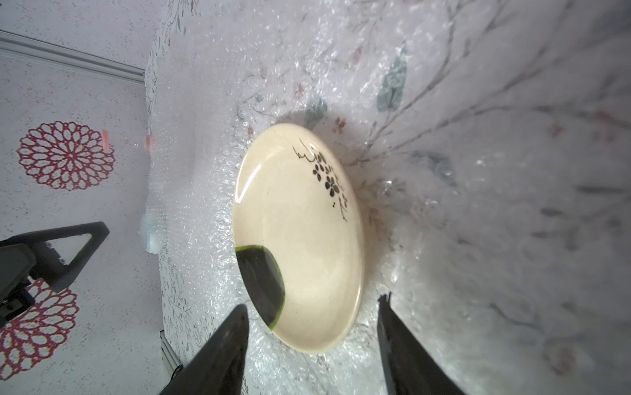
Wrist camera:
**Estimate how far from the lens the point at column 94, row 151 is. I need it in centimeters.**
61.4 cm

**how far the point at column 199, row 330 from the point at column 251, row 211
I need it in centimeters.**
31.1 cm

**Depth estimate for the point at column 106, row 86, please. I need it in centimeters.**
64.2 cm

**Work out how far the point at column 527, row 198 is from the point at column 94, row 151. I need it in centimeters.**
87.8 cm

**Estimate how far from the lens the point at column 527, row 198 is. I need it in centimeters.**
8.2 cm

